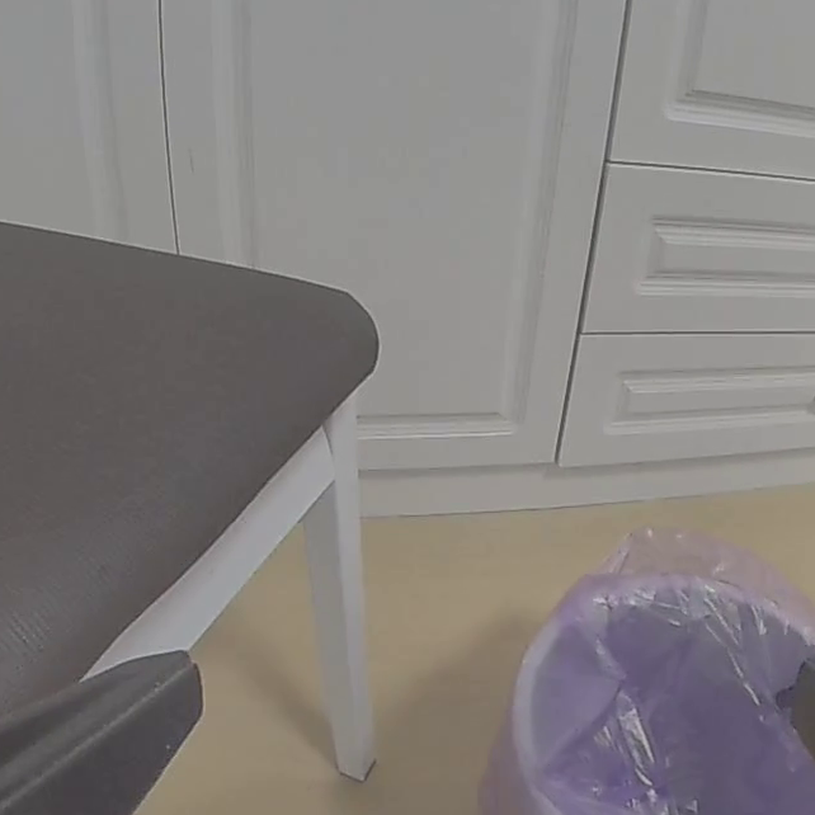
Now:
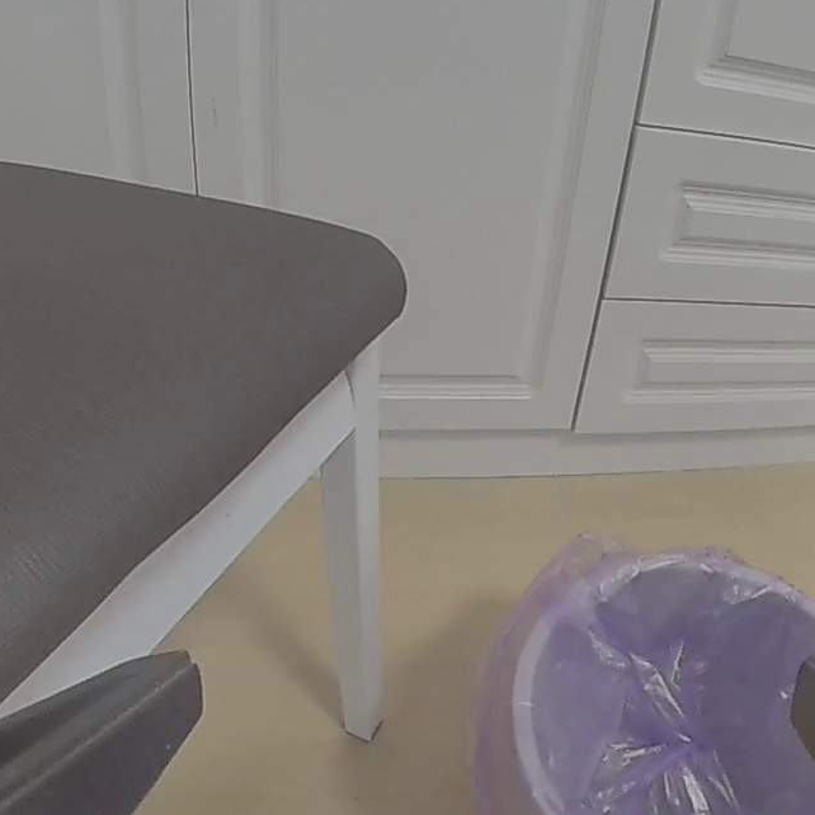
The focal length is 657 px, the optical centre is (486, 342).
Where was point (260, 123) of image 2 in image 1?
[237, 173]
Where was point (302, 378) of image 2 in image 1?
[278, 441]
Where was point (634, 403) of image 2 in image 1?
[616, 434]
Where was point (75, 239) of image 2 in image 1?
[56, 303]
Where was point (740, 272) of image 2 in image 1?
[716, 301]
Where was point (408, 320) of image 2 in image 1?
[383, 371]
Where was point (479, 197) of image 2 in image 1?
[454, 239]
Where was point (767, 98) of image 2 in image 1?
[735, 130]
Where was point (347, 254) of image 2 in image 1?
[321, 310]
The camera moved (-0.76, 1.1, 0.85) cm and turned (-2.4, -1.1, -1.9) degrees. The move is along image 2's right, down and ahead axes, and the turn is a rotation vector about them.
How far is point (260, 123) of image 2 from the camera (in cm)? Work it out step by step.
In image 1: (237, 173)
Lens distortion: too large to triangulate
Depth ≈ 54.1 cm
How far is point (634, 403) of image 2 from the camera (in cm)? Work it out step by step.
In image 1: (616, 434)
Lens distortion: small
With the camera's turn undone = (616, 434) rotated by (2.4, 1.1, 1.9) degrees = (626, 411)
Shift in x = 626 - 634 = -8 px, too small to triangulate
Depth ≈ 76.6 cm
